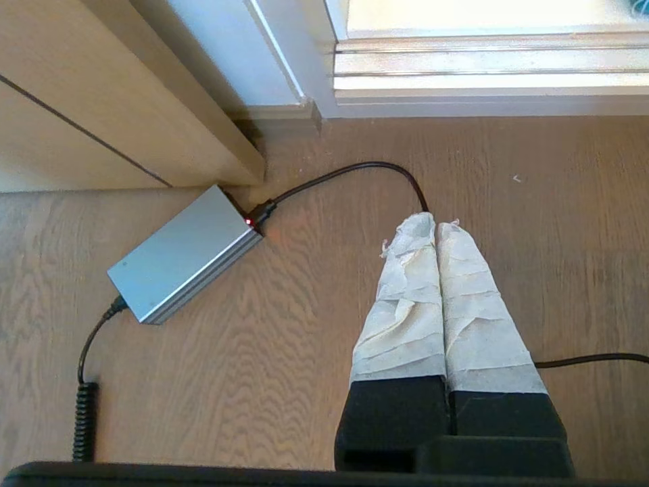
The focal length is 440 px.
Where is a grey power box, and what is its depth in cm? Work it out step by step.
Location: (203, 239)
Opposite edges: (127, 303), (238, 210)
Apparent size = √((238 − 127)² + (303 − 210)²) = 145 px
Real size ≈ 21.7 cm
Distance = focal length × real size ÷ apparent size = 440 × 21.7 ÷ 145 = 65.8 cm
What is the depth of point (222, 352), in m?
0.692
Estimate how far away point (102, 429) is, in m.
0.681
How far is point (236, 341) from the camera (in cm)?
69.4
